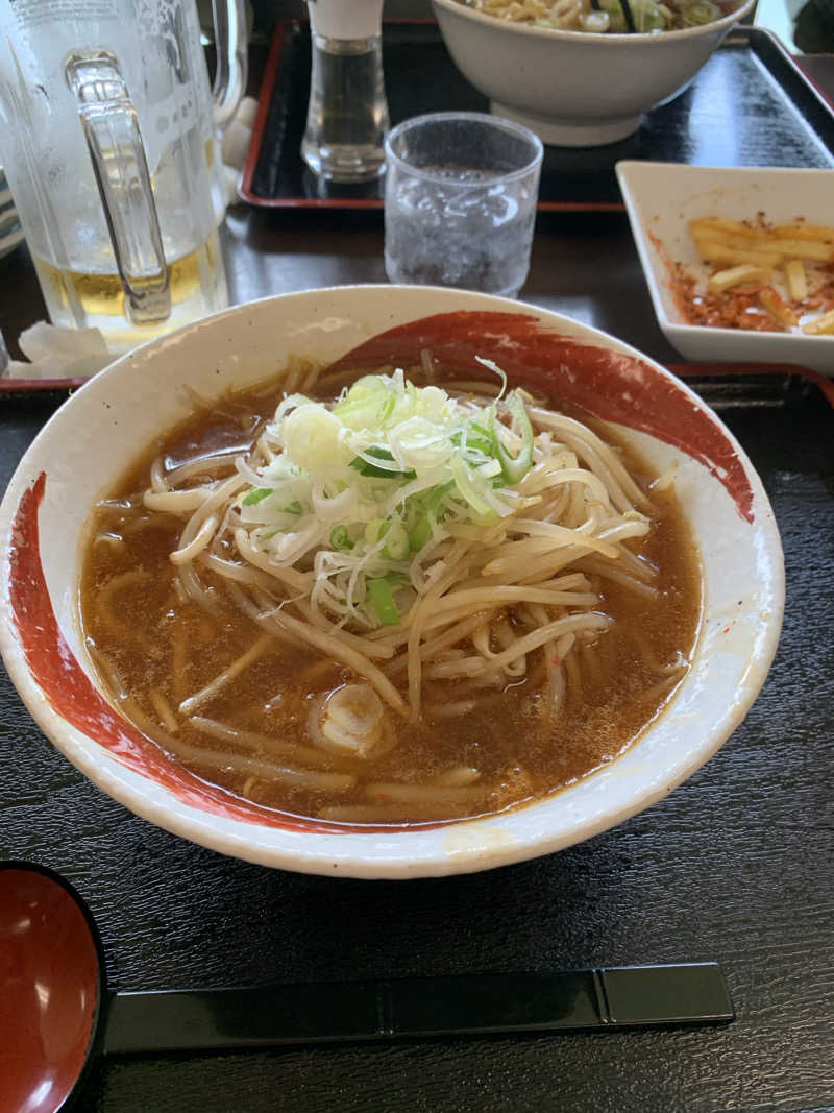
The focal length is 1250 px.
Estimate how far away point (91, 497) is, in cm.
45.5
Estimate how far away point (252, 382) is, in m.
0.507
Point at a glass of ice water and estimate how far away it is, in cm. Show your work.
Pixel: (461, 201)
Edge pixels: (459, 286), (465, 113)
Span in the image = √((465 − 459)² + (286 − 113)²) = 173 px
Actual span ≈ 8.6 cm
Distance = focal length × actual span ÷ span in the image = 1250 × 8.6 ÷ 173 = 62.1 cm
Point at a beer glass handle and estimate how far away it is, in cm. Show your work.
Pixel: (122, 182)
Edge pixels: (92, 52), (155, 319)
Span in the image = √((155 − 92)² + (319 − 52)²) = 274 px
Actual span ≈ 10.9 cm
Distance = focal length × actual span ÷ span in the image = 1250 × 10.9 ÷ 274 = 49.7 cm
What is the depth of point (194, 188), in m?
0.577
